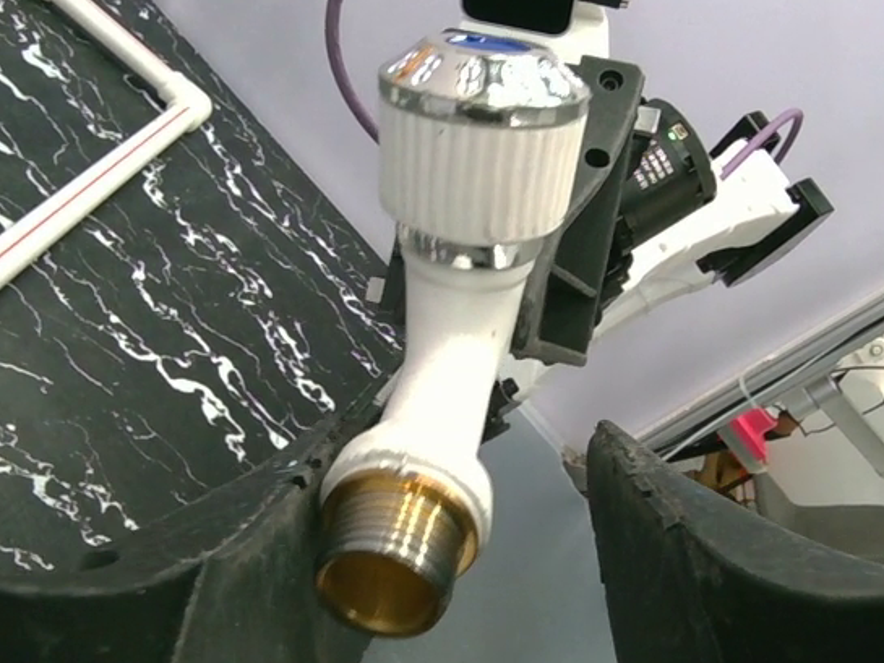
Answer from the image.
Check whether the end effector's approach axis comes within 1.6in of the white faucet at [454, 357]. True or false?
true
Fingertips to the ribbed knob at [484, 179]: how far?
2.2in
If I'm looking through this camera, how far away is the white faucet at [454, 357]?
5.2in
